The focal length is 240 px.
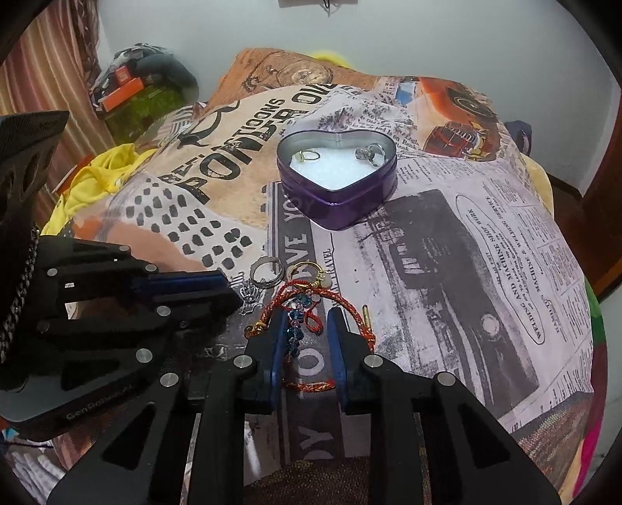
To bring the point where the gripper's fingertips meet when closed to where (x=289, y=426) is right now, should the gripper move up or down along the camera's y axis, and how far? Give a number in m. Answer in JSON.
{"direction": "down", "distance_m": 0.039}

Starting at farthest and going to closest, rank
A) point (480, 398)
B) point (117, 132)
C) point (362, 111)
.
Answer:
point (117, 132) > point (362, 111) > point (480, 398)

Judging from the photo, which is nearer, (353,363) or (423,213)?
(353,363)

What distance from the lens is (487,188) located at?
16.9 centimetres

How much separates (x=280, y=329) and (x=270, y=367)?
0.078 ft

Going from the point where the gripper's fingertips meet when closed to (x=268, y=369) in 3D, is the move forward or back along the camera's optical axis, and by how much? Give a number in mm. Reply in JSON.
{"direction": "back", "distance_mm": 54}

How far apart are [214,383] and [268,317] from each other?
65 millimetres

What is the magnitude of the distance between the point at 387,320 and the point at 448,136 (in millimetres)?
276

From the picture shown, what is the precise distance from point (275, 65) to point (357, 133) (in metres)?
0.457

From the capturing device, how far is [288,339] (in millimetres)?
113

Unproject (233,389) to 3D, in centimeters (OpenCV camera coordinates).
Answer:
(-2.1, 4.0, 6.3)

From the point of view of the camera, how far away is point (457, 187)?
174mm

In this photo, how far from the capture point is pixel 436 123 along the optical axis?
337 mm

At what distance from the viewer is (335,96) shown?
0.269 metres

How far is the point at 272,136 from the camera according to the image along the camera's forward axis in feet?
0.747

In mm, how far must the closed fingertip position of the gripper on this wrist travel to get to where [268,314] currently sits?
21

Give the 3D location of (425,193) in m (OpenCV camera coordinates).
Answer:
(0.101, -0.052, 0.175)

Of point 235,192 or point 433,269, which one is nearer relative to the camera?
point 433,269

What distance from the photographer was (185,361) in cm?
11.0

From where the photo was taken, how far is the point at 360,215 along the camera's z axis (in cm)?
16.8

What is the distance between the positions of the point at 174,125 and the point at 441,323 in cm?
111.7

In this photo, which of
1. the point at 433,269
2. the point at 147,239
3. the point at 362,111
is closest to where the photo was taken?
the point at 433,269

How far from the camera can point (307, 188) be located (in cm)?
15.9

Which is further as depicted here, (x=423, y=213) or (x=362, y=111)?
(x=362, y=111)

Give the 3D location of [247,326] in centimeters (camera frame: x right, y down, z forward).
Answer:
(-3.0, 3.8, 12.6)

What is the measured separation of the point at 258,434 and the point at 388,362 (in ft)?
0.217

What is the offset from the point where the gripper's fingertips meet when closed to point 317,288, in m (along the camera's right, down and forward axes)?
(0.007, -0.018, 0.007)
